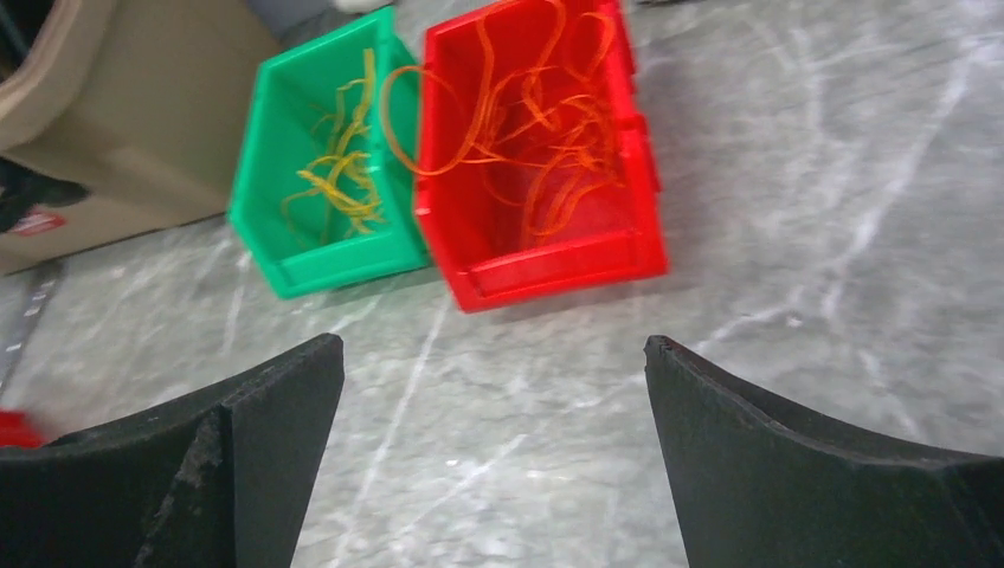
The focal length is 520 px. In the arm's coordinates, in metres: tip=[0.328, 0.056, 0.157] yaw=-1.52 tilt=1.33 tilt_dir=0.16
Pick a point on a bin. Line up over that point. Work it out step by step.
Bin: pixel (315, 255)
Spot straight below the gripper: (610, 426)
Error right in the image ≈ -0.176 m
Error up in the image ≈ 0.113 m
Image right, in the arm's axes = (cos(yaw), sin(yaw)) = (cos(-1.52), sin(-1.52)) = (0.051, -0.999)
Image up, in the arm's axes = (-sin(yaw), cos(yaw)) = (0.999, 0.051)
Move = error right × image right + error up × image up = -0.176 × (0.051, -0.999) + 0.113 × (0.999, 0.051) = (0.104, 0.182) m
New position = tip + move = (0.328, 0.056) + (0.104, 0.182) = (0.432, 0.238) m
Length of the move = √(0.104² + 0.182²) = 0.210 m
Lined up already (within 0.02 m)? 0.210 ≥ 0.02, so no
